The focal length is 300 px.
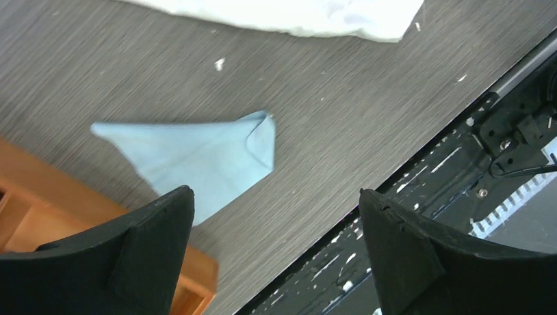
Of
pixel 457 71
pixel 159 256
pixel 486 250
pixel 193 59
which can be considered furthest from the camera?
pixel 457 71

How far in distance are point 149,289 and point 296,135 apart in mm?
201

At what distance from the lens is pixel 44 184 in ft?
0.763

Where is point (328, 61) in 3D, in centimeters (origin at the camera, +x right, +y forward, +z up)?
(4.5, 26.8, 8.7)

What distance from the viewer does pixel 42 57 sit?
23.7 cm

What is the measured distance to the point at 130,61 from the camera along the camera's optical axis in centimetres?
24.6

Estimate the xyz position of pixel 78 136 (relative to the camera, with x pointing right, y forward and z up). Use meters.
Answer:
(-0.173, 0.254, 0.018)

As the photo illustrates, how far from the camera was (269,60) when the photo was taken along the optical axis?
0.856 feet

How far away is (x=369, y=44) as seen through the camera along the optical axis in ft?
0.883

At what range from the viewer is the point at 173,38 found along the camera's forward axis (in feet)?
0.810

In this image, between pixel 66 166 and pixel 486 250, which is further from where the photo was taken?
pixel 66 166

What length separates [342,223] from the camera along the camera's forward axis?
30.8cm

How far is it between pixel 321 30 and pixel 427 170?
0.178m

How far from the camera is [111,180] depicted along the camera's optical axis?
0.873 feet

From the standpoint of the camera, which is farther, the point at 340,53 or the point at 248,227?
the point at 248,227

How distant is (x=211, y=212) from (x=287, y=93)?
0.133 meters

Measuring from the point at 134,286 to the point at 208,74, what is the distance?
0.202 m

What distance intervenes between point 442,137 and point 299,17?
0.189 metres

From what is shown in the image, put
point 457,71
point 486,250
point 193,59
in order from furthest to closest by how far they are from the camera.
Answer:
point 457,71, point 193,59, point 486,250

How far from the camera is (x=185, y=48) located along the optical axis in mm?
250

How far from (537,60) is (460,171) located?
132 mm

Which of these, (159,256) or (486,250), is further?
(159,256)

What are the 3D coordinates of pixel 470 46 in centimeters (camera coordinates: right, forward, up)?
(18.6, 28.2, 10.8)
